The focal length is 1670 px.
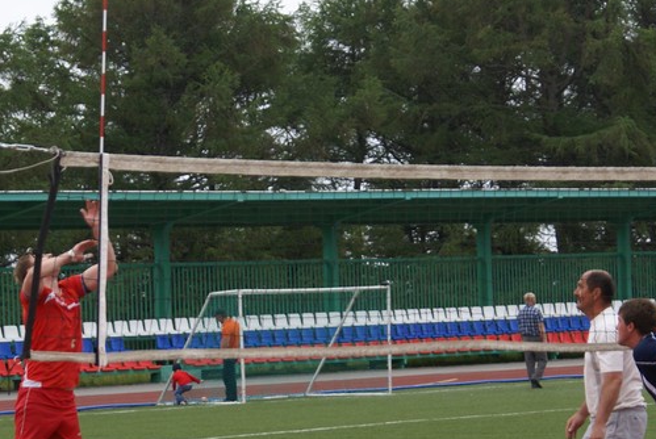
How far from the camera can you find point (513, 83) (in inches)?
2866

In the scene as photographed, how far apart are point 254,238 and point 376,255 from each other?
5.50m

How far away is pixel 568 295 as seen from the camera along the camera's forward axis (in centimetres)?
5334

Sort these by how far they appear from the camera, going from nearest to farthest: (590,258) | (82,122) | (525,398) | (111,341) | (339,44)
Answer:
(525,398) → (111,341) → (590,258) → (82,122) → (339,44)

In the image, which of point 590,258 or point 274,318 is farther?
point 590,258

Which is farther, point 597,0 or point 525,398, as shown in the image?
point 597,0

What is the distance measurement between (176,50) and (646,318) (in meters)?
55.1

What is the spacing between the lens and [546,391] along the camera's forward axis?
114 feet

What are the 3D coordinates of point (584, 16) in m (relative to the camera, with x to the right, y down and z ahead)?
(10.91, -8.64, 72.04)

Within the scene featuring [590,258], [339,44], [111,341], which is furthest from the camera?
[339,44]

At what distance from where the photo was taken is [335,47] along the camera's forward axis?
76594mm

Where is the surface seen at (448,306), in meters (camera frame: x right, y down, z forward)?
(3.59, 2.60, 49.75)

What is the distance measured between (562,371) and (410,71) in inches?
1206

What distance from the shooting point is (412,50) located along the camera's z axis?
237 ft

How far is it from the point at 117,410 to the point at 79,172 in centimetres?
3319

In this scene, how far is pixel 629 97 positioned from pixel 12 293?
3455 cm

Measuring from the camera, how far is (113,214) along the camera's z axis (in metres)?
43.1

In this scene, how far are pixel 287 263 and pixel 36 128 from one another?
66.7 feet

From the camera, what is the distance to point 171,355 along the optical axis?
9720mm

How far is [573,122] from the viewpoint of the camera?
7049cm

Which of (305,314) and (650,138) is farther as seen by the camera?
(650,138)

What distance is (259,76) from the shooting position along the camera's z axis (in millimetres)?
68351

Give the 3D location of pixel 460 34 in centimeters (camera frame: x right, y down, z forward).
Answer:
(570, -793, 7246)
